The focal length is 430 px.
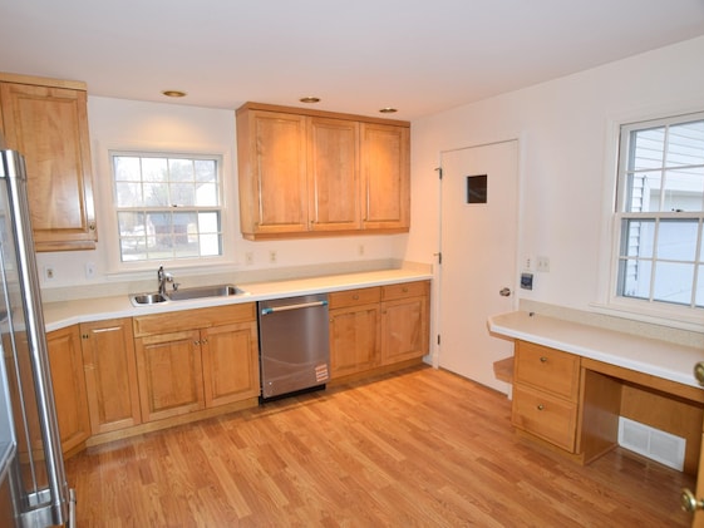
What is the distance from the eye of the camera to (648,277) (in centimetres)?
262

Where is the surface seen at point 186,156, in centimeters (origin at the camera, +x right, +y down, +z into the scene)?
(-135, -88, 343)

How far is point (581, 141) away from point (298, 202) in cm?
212

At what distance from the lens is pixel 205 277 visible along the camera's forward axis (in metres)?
3.55

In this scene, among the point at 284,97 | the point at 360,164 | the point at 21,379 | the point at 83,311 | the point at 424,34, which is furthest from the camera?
the point at 360,164

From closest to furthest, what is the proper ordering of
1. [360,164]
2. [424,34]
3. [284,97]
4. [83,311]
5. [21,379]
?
[21,379] < [424,34] < [83,311] < [284,97] < [360,164]

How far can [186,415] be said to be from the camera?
10.1 feet

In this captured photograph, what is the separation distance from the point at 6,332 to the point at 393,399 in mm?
2896

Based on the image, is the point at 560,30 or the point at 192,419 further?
the point at 192,419

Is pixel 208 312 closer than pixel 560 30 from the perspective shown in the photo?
No

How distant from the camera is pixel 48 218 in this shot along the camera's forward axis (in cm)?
267

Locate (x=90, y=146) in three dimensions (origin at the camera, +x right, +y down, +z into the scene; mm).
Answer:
(-1862, -840, 2996)

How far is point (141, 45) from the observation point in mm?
2159

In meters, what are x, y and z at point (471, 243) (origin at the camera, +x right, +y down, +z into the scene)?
(1.00, -0.17, 3.65)

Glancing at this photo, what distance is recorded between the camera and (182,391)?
119 inches

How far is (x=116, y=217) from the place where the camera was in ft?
10.4

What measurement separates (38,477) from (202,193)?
8.90ft

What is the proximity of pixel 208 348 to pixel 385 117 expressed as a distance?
2533 millimetres

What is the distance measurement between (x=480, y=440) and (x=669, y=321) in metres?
1.33

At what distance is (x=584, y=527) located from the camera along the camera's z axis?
2.09 meters

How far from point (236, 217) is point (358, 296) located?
49.2 inches

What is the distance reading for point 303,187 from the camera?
3.64 m
